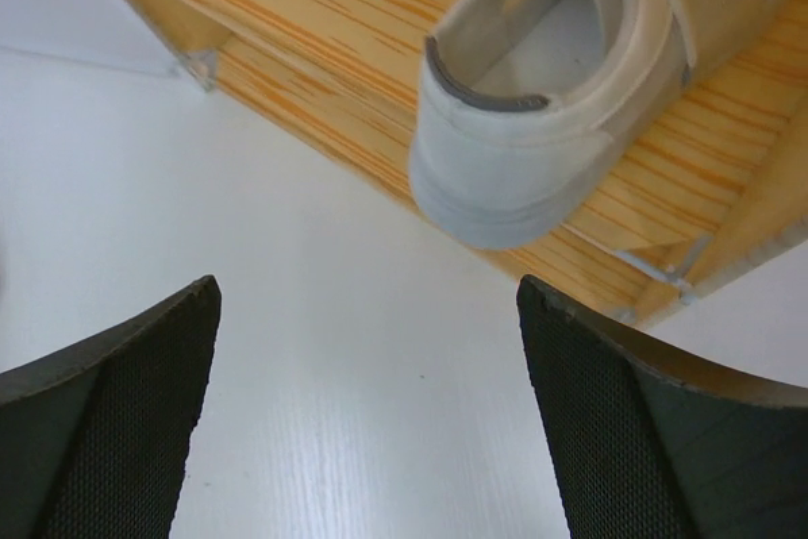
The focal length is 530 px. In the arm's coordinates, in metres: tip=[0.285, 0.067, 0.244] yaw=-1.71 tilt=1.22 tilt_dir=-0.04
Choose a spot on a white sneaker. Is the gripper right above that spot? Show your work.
White sneaker: at (565, 66)
Where the gripper would land: (457, 356)
Error right in the picture ≈ 0.070 m
Error up in the picture ≈ 0.099 m
Picture right, in the arm's axes = (cos(yaw), sin(yaw)) = (cos(-1.71), sin(-1.71)) = (-0.139, -0.990)
Picture up, in the arm's axes = (-sin(yaw), cos(yaw)) = (0.990, -0.139)
Move = error right × picture right + error up × picture up = 0.070 × (-0.139, -0.990) + 0.099 × (0.990, -0.139) = (0.088, -0.083) m
Target = tip + move = (0.285, 0.067) + (0.088, -0.083) = (0.373, -0.016) m
Length of the move = √(0.088² + (-0.083)²) = 0.121 m
Lined up (within 0.02 m)? 0.121 ≥ 0.02, so no
